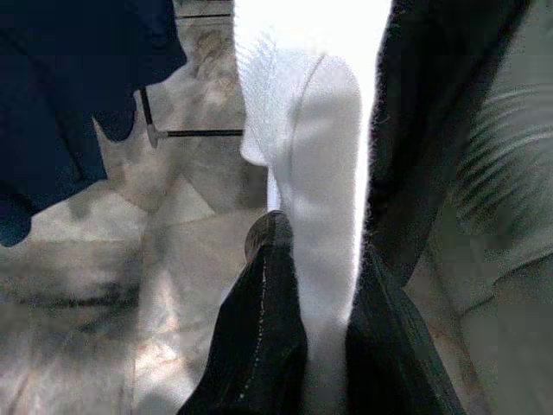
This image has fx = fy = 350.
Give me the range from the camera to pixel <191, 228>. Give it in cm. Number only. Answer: 84.4
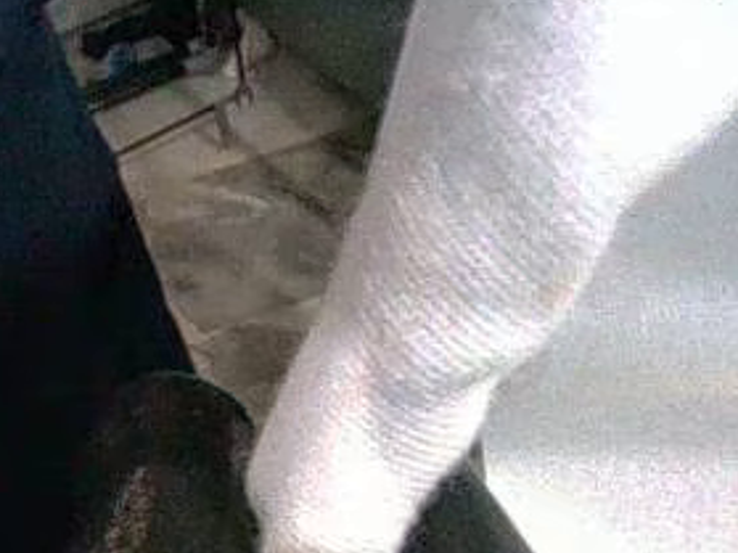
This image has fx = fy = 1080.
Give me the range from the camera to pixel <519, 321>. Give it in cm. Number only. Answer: 6.3
